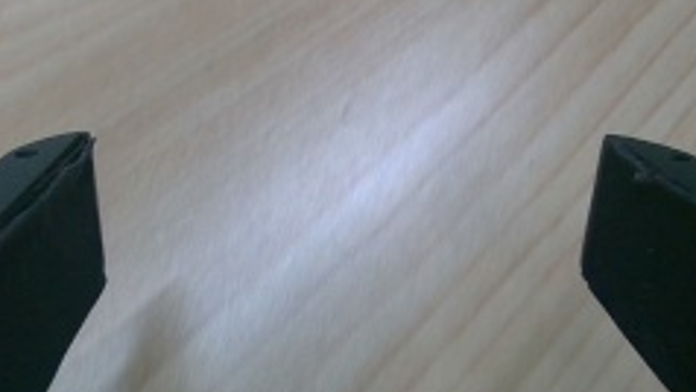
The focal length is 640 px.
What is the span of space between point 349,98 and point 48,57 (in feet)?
0.242

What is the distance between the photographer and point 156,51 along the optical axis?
0.500 feet

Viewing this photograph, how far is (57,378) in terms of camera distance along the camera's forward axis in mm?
118

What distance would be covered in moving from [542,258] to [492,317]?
0.059ft

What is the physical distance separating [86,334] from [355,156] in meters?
0.068

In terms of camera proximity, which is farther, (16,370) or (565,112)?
(565,112)

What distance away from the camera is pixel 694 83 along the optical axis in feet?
0.543

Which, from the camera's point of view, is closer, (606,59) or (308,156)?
(308,156)

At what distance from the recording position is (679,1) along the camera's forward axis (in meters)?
0.177

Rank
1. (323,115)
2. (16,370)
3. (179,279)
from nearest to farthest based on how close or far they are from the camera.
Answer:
(16,370), (179,279), (323,115)

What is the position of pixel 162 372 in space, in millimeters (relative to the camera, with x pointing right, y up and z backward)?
(-36, -34, -121)

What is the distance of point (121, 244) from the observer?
13.1cm

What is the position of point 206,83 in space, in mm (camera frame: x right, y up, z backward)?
(-34, 27, -150)

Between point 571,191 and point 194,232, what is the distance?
8.5 cm

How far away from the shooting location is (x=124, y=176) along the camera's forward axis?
137mm

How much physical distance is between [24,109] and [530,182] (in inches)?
4.64

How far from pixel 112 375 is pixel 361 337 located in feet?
0.160

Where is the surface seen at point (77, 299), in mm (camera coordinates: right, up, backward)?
(-40, -15, -92)

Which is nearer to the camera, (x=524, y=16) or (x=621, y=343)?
(x=621, y=343)

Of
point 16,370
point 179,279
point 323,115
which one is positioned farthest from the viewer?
point 323,115

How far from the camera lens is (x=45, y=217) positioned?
0.267 feet

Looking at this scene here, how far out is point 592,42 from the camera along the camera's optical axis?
0.168 m

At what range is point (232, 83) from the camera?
151 millimetres
